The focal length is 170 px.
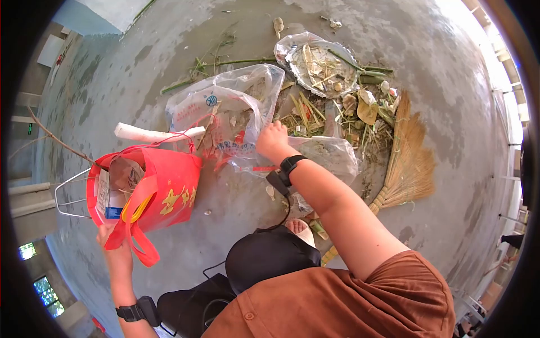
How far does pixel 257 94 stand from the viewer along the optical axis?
65.1 centimetres

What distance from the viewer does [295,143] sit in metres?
0.568

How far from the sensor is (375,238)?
0.619 ft

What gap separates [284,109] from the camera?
0.616 meters

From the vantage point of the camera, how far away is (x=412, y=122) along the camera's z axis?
572 millimetres

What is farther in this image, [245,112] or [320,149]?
[245,112]

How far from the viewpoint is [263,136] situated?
0.477 meters

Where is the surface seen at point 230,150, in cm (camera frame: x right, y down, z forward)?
(-14.8, -6.2, 63.2)

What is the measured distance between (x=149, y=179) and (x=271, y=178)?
0.272 m

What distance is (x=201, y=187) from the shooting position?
0.669 metres

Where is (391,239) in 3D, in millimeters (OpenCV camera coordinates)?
(167, 100, 181)

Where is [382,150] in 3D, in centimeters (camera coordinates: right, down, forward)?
(48.3, -7.2, 63.2)

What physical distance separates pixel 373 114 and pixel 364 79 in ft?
0.538

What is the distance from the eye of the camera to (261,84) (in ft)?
2.150

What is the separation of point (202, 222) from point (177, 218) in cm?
18.2

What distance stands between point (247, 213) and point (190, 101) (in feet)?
1.626

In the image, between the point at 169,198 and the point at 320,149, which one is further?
the point at 320,149

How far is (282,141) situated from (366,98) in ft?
1.378

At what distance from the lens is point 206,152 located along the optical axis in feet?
2.169

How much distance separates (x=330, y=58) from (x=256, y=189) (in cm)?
61.9
